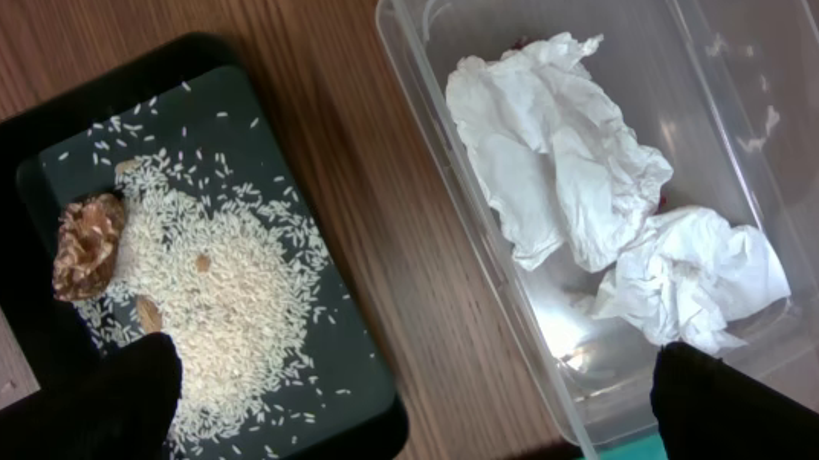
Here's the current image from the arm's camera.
[INFO] sideways alignment to the black tray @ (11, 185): Left: 260 mm
[INFO] the black tray forward offset from the jaw tips along the gripper's axis: 209 mm
